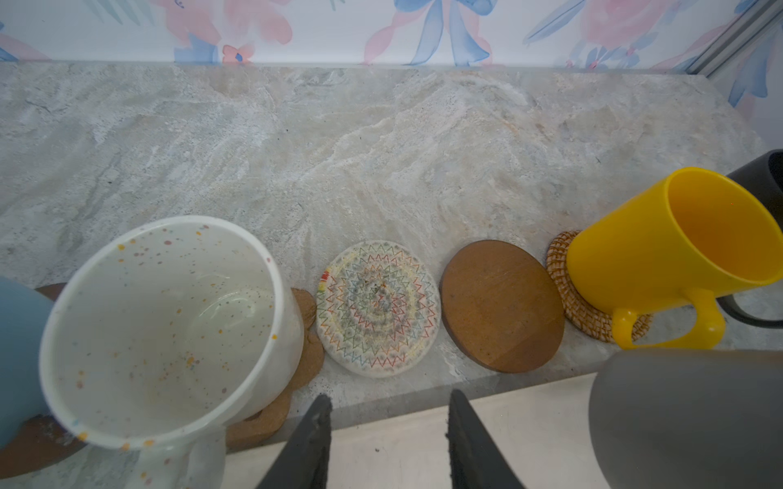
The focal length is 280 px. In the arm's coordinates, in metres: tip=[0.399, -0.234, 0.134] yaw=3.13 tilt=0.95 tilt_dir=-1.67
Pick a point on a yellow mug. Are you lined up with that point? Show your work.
Yellow mug: at (678, 250)
Where the gripper would land, going straight down: (363, 407)
Offset right in the image: about 0.188 m
Offset up in the image: about 0.080 m
Image right, in the arm's axes = (cos(yaw), sin(yaw)) = (cos(3.13), sin(3.13)) = (-1.000, 0.012)
Image up, in the arm's axes = (-sin(yaw), cos(yaw)) = (-0.012, -1.000)
Move = offset right * image right + offset up * image up = 0.188 * (-1.000, 0.012) + 0.080 * (-0.012, -1.000) = (-0.189, -0.078) m
Goal = tip + move = (0.399, -0.234) + (-0.189, -0.078) = (0.210, -0.312) m
Length of the move = sqrt((-0.189)^2 + (-0.078)^2) = 0.204 m
Lined up (within 0.02 m)? 0.204 >= 0.02, so no
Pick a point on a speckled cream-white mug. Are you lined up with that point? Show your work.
Speckled cream-white mug: at (169, 330)
Where the gripper would land, going straight down: (363, 407)
Offset right in the image: about -0.129 m
Offset up in the image: about 0.043 m
Image right, in the arm's axes = (cos(yaw), sin(yaw)) = (cos(3.13), sin(3.13)) = (-1.000, 0.012)
Image up, in the arm's axes = (-sin(yaw), cos(yaw)) = (-0.012, -1.000)
Move = offset right * image right + offset up * image up = -0.129 * (-1.000, 0.012) + 0.043 * (-0.012, -1.000) = (0.128, -0.045) m
Goal = tip + move = (0.399, -0.234) + (0.128, -0.045) = (0.527, -0.279) m
Length of the move = sqrt(0.128^2 + (-0.045)^2) = 0.136 m
Lined up (within 0.02 m)? 0.136 >= 0.02, so no
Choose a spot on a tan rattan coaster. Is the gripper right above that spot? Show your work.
Tan rattan coaster: at (559, 262)
Where the gripper would land, going straight down: (363, 407)
Offset right in the image: about 0.185 m
Offset up in the image: about 0.114 m
Image right, in the arm's axes = (cos(yaw), sin(yaw)) = (cos(3.13), sin(3.13)) = (-1.000, 0.012)
Image up, in the arm's axes = (-sin(yaw), cos(yaw)) = (-0.012, -1.000)
Move = offset right * image right + offset up * image up = 0.185 * (-1.000, 0.012) + 0.114 * (-0.012, -1.000) = (-0.186, -0.112) m
Goal = tip + move = (0.399, -0.234) + (-0.186, -0.112) = (0.213, -0.346) m
Length of the move = sqrt((-0.186)^2 + (-0.112)^2) = 0.217 m
Lined up (within 0.02 m)? 0.217 >= 0.02, so no
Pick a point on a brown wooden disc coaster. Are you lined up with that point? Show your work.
Brown wooden disc coaster: at (502, 307)
Where the gripper would land, going straight down: (363, 407)
Offset right in the image: about 0.115 m
Offset up in the image: about 0.069 m
Image right, in the arm's axes = (cos(yaw), sin(yaw)) = (cos(3.13), sin(3.13)) = (-1.000, 0.012)
Image up, in the arm's axes = (-sin(yaw), cos(yaw)) = (-0.012, -1.000)
Move = offset right * image right + offset up * image up = 0.115 * (-1.000, 0.012) + 0.069 * (-0.012, -1.000) = (-0.116, -0.068) m
Goal = tip + move = (0.399, -0.234) + (-0.116, -0.068) = (0.283, -0.302) m
Length of the move = sqrt((-0.116)^2 + (-0.068)^2) = 0.134 m
Lined up (within 0.02 m)? 0.134 >= 0.02, so no
